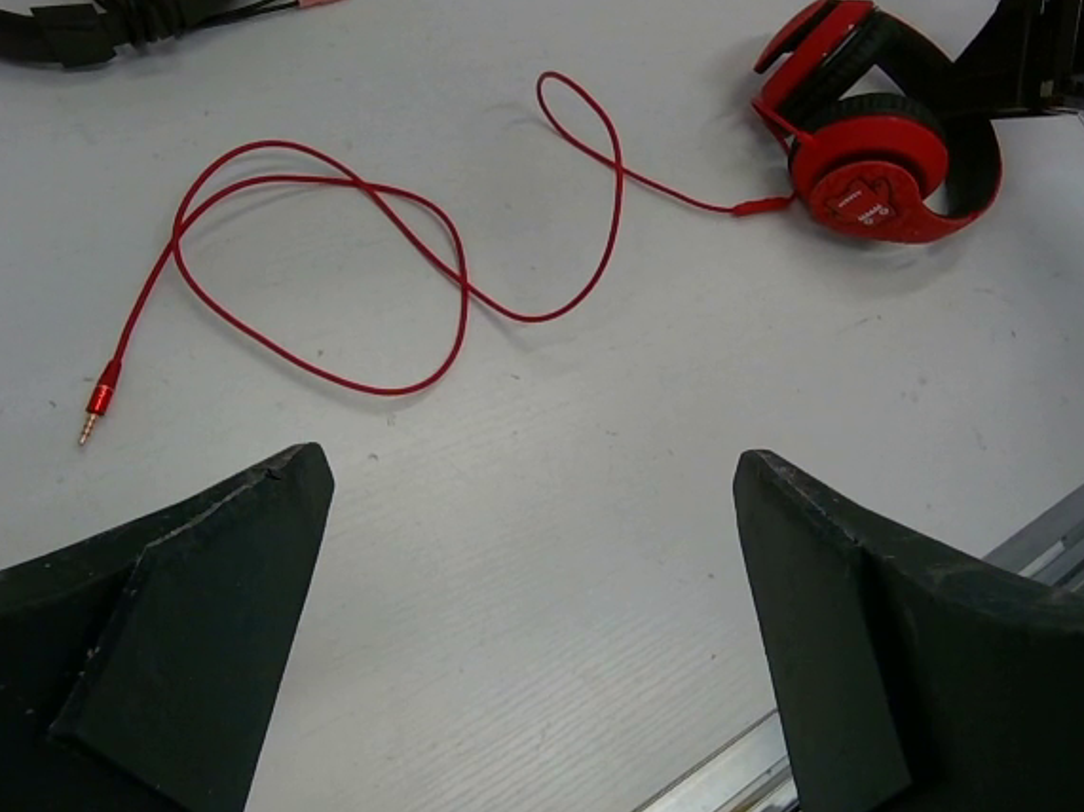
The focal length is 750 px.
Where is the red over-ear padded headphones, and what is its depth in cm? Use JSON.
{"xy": [870, 156], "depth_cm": 42.4}
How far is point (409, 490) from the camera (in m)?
0.340
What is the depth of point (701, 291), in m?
0.434
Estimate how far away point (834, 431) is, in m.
0.431
